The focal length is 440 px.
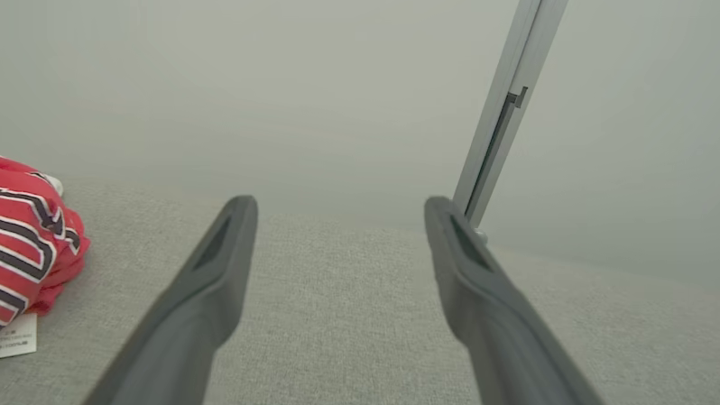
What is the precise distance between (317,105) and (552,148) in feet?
1.31

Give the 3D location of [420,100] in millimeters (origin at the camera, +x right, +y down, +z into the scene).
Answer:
(97, -165, 704)

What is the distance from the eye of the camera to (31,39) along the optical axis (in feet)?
2.18

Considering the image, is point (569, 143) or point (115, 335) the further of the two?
point (569, 143)

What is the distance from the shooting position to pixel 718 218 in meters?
0.79

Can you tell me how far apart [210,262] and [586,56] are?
737 mm

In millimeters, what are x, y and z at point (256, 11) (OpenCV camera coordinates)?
(-156, -289, 646)

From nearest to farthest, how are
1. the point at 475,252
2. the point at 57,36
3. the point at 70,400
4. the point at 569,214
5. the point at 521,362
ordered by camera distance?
the point at 521,362 → the point at 475,252 → the point at 70,400 → the point at 57,36 → the point at 569,214

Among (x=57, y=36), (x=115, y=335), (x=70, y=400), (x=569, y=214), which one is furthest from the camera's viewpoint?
(x=569, y=214)

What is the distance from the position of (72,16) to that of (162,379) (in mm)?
782

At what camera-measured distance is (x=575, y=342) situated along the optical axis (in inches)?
14.26

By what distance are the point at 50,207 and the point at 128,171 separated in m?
0.56

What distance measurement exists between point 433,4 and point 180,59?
1.313 feet

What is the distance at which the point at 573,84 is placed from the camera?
0.69 metres

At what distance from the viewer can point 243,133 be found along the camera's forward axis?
732 mm

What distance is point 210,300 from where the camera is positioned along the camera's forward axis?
79 millimetres

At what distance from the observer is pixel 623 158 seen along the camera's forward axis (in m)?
0.74

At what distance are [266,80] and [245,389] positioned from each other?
0.53 metres

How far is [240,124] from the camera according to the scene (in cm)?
72.5

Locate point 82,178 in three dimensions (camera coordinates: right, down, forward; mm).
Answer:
(-289, -26, 451)

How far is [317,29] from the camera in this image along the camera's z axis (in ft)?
2.15

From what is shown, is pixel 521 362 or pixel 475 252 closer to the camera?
pixel 521 362

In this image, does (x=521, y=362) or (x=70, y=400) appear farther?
(x=70, y=400)
